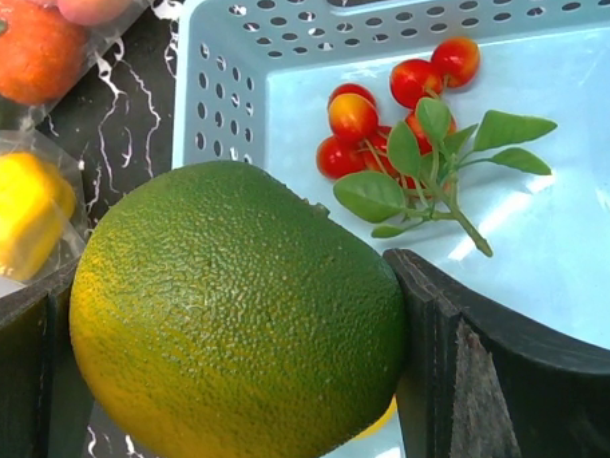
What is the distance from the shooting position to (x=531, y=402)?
2.68 inches

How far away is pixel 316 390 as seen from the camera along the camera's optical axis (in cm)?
9.6

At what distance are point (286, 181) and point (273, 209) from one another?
0.635 ft

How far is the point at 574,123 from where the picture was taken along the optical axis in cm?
25.5

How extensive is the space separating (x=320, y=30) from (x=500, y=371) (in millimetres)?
225

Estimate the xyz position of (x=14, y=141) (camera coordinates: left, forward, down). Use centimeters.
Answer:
(19.1, 33.3, -5.7)

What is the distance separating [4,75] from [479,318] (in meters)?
0.338

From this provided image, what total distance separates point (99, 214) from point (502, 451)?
316mm

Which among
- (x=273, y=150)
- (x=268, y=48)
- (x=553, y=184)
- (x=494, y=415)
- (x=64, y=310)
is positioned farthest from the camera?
(x=273, y=150)

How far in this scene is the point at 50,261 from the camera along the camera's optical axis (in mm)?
331

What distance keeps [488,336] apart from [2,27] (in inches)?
13.88

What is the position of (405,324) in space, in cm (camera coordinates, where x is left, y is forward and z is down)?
(-2.2, 11.9, 2.1)

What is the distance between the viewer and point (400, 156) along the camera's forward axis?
229mm

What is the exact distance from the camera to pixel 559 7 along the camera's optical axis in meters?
0.241

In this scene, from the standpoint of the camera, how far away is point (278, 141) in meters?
0.304

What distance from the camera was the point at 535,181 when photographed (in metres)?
0.258

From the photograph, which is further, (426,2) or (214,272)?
(426,2)

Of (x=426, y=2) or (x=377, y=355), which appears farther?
(x=426, y=2)

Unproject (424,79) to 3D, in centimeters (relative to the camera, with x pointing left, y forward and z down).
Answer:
(-5.7, 24.8, -7.1)

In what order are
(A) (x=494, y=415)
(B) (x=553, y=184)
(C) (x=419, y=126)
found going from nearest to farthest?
(A) (x=494, y=415), (C) (x=419, y=126), (B) (x=553, y=184)

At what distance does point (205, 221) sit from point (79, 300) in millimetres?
28

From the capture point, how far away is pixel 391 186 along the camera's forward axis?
0.773 ft
